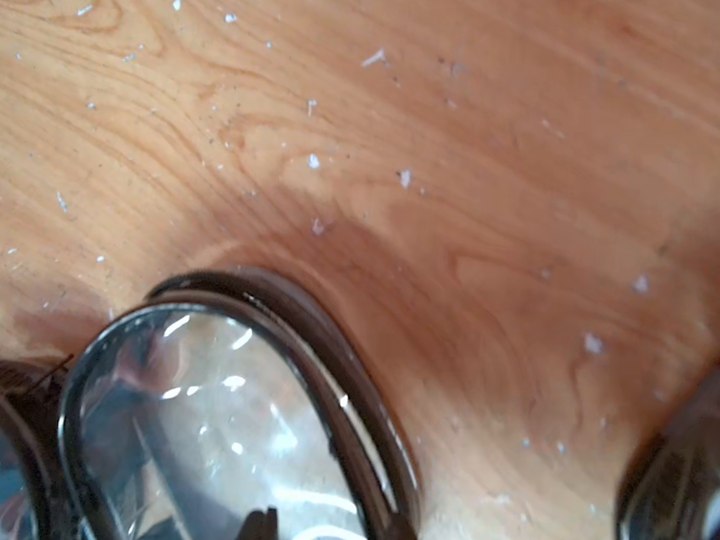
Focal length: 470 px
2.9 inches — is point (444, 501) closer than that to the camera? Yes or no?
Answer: no
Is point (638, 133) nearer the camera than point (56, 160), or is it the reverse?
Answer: point (638, 133)
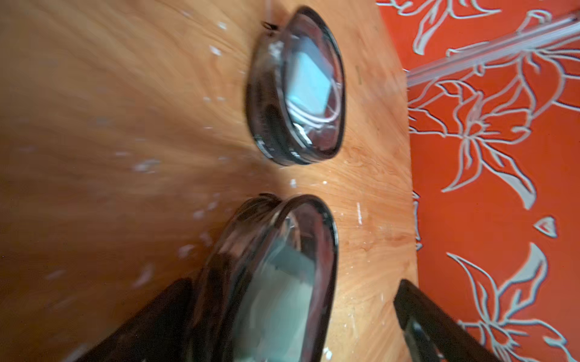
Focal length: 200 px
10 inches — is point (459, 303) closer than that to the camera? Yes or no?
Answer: no
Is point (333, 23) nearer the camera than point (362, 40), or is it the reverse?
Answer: point (333, 23)
